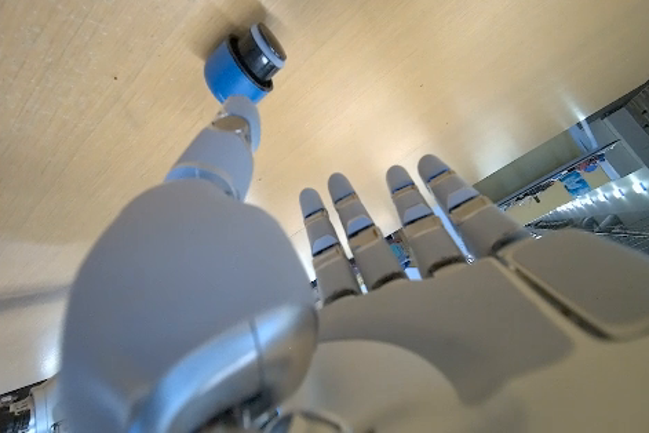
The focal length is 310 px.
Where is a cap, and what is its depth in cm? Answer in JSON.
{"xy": [237, 64], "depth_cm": 20.1}
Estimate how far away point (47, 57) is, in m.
0.180
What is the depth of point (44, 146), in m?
0.229
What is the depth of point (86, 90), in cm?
20.7
